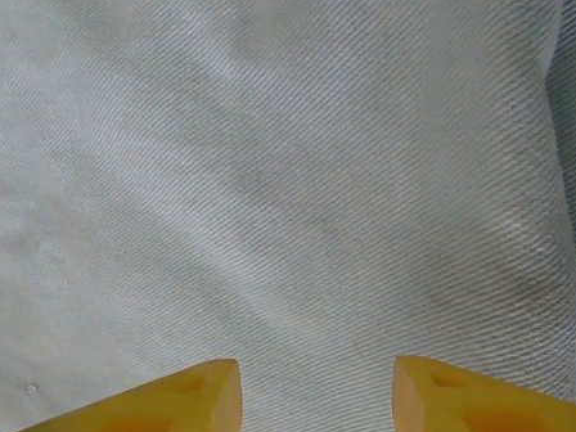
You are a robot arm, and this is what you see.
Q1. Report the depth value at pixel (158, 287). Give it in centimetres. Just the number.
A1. 18.4

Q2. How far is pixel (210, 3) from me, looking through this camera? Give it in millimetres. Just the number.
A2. 139

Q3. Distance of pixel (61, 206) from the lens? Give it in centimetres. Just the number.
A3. 20.0

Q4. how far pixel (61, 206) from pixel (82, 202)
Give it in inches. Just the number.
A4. 0.6

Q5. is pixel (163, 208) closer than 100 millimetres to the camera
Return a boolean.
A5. False

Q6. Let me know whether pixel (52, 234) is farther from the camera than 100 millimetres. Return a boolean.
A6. True

